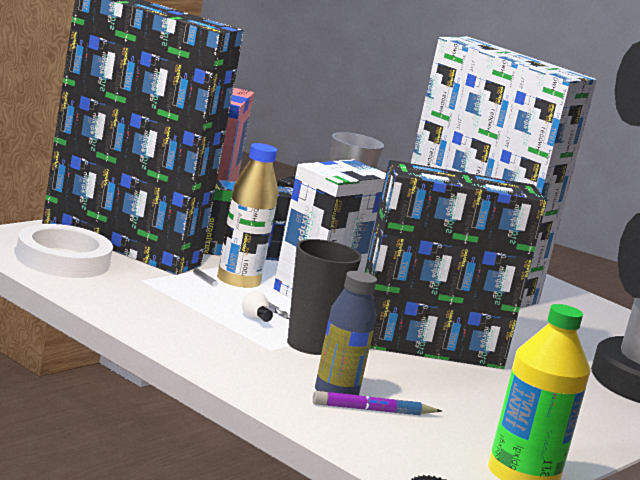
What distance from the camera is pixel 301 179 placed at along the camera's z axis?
1.689 m

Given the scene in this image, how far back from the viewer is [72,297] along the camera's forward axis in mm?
1592

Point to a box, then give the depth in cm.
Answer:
[451, 262], 159.4 cm

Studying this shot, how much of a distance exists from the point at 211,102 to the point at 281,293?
0.237 metres

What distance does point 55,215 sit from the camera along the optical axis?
1.782 m

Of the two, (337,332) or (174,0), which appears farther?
(174,0)

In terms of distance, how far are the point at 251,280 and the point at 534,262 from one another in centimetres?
35.9

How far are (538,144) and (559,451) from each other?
1.702ft

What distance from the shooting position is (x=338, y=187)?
165.3 centimetres

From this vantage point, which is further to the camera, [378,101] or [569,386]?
[378,101]

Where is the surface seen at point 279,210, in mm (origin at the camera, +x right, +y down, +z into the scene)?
(-49, -36, 1812)

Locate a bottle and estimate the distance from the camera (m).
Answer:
(542, 401), 1.341 m

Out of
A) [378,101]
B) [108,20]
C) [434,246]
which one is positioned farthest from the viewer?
[378,101]

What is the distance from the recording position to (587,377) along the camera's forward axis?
53.22 inches

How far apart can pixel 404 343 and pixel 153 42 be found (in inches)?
17.20

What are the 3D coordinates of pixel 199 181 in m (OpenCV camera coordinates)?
(-0.137, -0.066, 1.694)

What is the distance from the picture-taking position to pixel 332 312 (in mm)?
1462

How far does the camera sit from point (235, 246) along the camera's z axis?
1.708 metres

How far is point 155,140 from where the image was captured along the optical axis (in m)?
1.695
